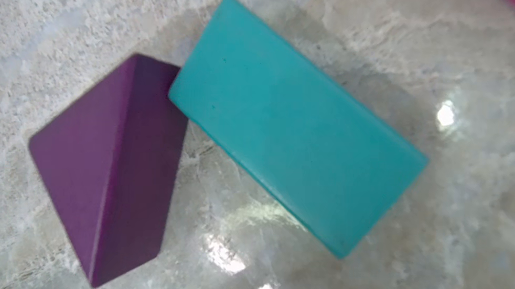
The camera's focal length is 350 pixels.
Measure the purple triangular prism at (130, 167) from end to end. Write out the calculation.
Real size ≈ 4.8 cm
Endpoints: (93, 86), (163, 237)
Size in the image = √((163 - 93)² + (237 - 86)²) = 166 px
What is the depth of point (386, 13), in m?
0.087
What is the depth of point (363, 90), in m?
0.091
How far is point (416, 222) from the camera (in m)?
0.091
